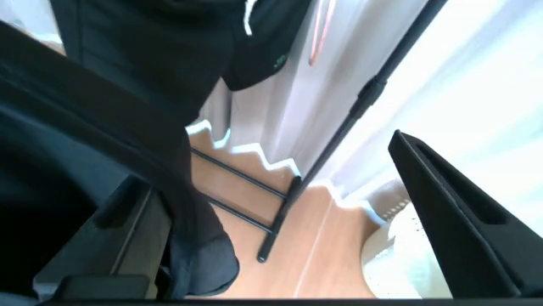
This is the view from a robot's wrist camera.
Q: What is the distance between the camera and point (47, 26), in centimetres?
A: 130.7 cm
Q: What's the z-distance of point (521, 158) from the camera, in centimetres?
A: 67.9 cm
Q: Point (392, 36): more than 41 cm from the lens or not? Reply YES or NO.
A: YES
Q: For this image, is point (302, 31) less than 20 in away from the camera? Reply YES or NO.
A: NO
